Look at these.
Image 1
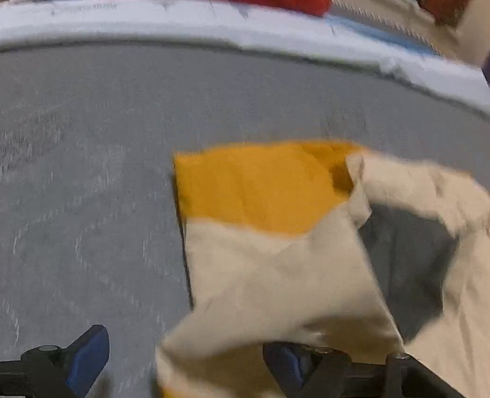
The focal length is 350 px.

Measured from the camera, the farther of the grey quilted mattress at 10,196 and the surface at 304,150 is the surface at 304,150.
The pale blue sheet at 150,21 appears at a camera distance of twenty-two inches.
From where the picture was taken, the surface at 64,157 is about thirteen inches away.
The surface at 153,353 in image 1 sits nine inches from the camera.
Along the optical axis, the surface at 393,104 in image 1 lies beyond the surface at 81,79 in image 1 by nine inches.
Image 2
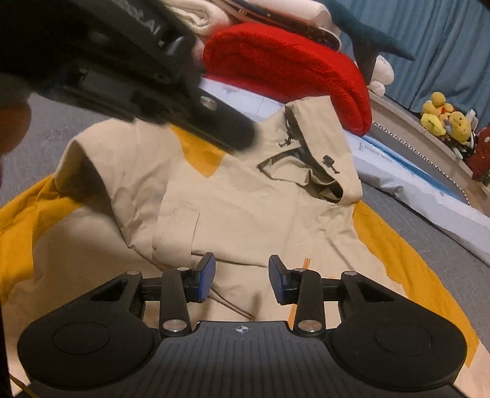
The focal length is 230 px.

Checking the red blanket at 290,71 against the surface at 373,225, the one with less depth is the surface at 373,225.
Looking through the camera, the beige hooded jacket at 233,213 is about twelve inches away.
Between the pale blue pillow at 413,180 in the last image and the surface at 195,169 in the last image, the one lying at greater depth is the pale blue pillow at 413,180 in the last image.
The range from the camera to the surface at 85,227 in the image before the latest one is eleven inches.
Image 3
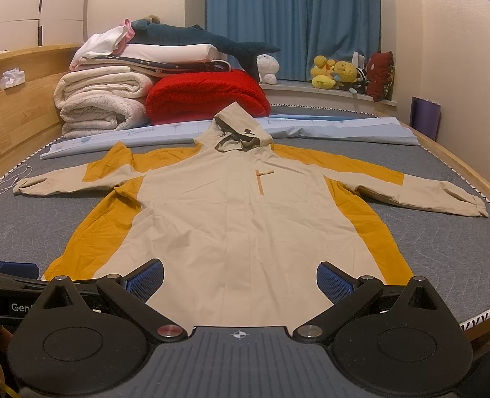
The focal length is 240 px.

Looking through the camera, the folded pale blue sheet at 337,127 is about forty inches away.
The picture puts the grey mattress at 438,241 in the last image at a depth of fifteen inches.
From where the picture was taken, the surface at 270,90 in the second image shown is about twenty-five inches away.
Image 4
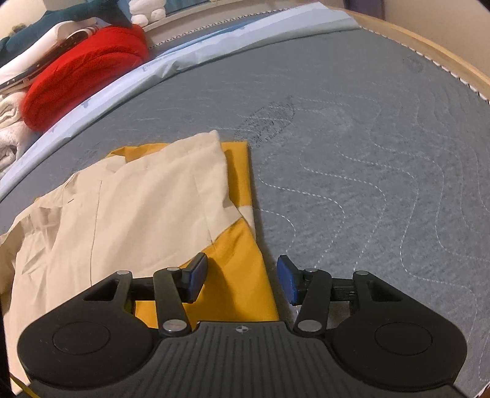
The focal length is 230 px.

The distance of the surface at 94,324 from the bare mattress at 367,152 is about eleven inches.
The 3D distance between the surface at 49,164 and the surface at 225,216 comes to twenty-seven inches.
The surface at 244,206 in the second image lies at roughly twelve inches from the camera.
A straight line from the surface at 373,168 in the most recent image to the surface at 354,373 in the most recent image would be nine inches long.
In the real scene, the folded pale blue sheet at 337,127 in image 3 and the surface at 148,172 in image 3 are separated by thirty-three inches, point to point.
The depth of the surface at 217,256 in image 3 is fourteen inches.
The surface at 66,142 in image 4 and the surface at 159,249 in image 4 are twenty-six inches apart.
